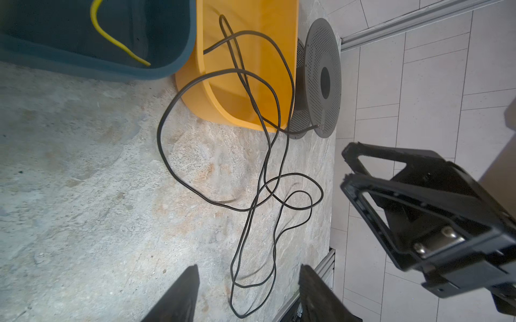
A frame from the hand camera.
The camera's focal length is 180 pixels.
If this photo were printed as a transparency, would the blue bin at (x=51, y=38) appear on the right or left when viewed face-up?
left

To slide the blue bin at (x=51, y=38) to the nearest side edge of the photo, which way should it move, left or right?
left

